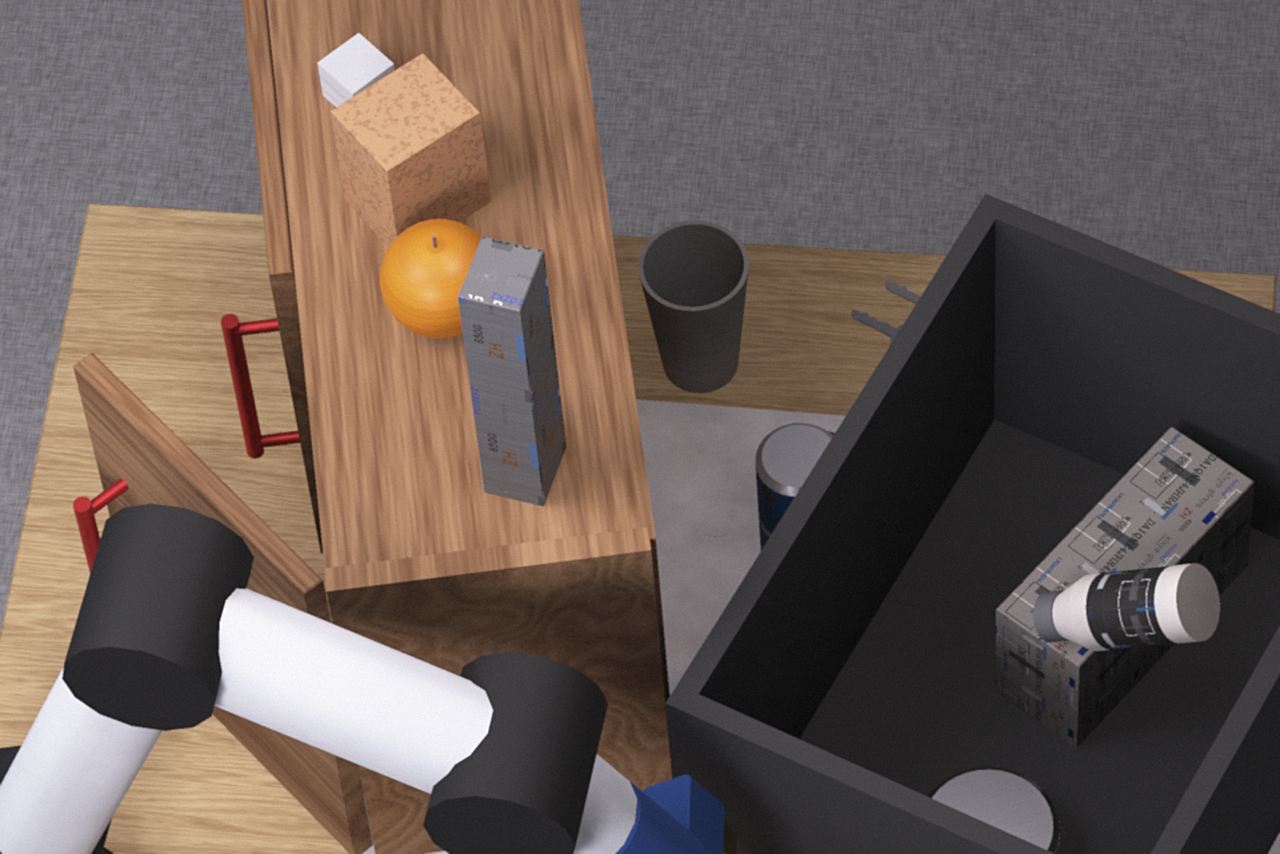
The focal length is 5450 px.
Q: camera to the cup at pixel (x=696, y=301) distance pls
a. 347 cm
b. 507 cm
A: a
Q: How far is point (x=1189, y=848) from the cup at pixel (x=696, y=301)?
a. 31 cm
b. 115 cm
c. 60 cm
d. 16 cm
A: c
Q: Is point (x=1006, y=747) in excess of 610 cm from the lens?
a. No
b. Yes
A: a
